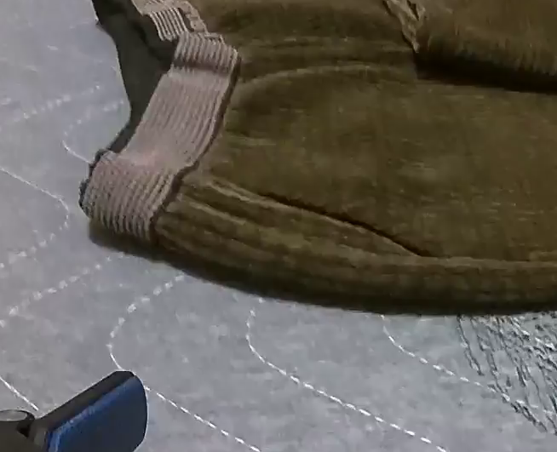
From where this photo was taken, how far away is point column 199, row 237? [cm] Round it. About 24 cm
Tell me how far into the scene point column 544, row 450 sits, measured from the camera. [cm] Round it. About 18 cm
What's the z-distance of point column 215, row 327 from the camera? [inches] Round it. About 9 in
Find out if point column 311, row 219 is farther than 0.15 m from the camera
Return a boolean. True
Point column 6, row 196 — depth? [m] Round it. About 0.29 m
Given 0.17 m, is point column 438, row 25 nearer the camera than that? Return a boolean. False
